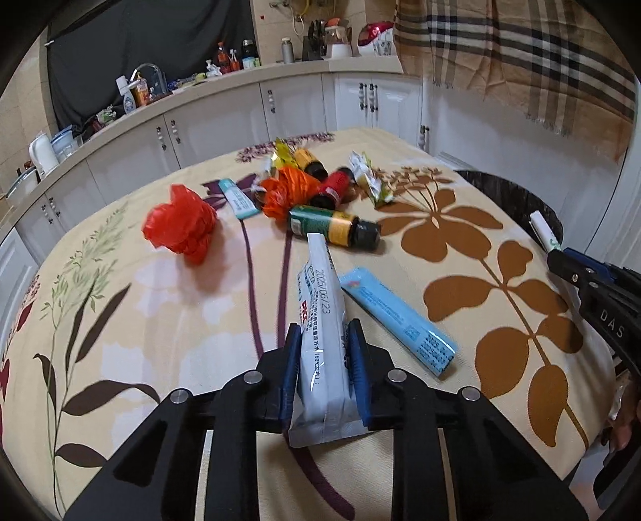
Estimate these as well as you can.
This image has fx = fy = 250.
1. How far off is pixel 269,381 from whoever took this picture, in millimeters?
79 mm
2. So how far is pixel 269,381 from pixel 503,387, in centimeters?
12.4 cm
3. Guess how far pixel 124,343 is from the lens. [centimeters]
13.6 cm
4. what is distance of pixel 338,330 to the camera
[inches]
4.0 in
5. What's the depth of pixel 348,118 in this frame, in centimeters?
99.7 cm
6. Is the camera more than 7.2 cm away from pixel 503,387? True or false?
true
